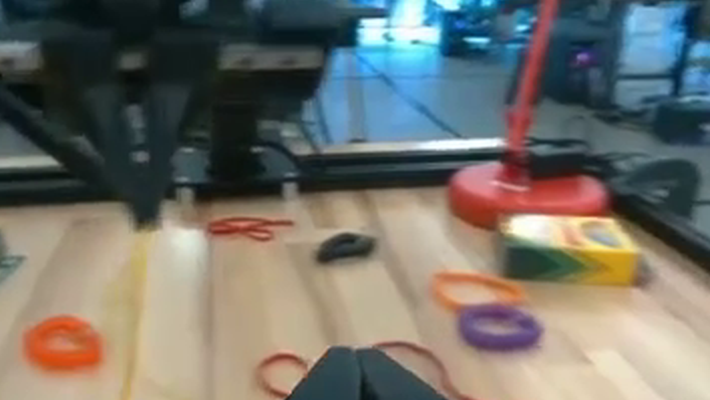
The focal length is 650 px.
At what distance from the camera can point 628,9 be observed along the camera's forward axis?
4249mm

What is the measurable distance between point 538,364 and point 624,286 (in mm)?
143

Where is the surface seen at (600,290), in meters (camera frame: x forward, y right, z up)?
(0.501, 0.184, -0.069)

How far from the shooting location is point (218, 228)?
0.593 metres

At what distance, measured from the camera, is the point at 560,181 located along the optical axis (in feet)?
2.160

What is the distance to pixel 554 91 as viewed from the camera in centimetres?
451.8

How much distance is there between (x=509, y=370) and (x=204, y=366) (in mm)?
187

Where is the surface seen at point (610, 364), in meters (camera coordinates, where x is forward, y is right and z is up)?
(0.405, 0.156, -0.102)

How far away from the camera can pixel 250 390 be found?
365 millimetres

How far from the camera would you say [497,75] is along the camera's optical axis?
4479mm

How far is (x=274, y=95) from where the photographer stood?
0.321 meters

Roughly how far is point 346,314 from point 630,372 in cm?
18.2

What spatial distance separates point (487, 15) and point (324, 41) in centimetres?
436.3

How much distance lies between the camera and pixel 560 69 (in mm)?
4460

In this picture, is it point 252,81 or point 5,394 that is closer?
point 252,81

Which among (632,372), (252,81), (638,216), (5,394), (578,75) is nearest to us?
(252,81)

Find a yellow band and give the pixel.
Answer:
[133, 344]

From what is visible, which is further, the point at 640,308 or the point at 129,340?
the point at 640,308
